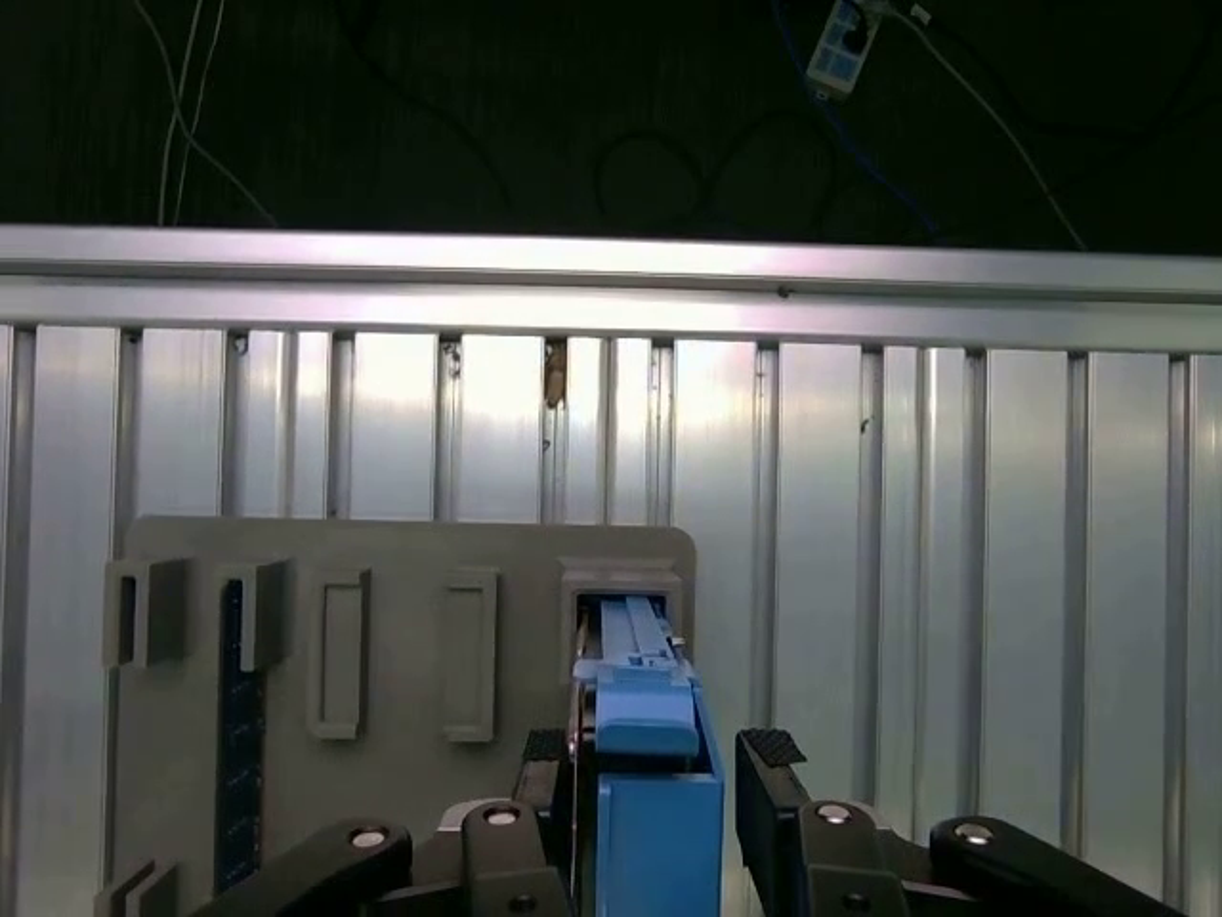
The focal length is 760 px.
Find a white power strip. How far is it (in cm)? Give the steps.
Pixel: (833, 67)
Opposite edges: (822, 37), (866, 56)
Apparent size = √((866 − 822)² + (56 − 37)²) = 48 px
Real size ≈ 7.1 cm
Depth = focal length × real size ÷ apparent size = 760 × 7.1 ÷ 48 = 112.4 cm
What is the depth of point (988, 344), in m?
0.287
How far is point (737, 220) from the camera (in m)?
1.115
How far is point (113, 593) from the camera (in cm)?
25.0
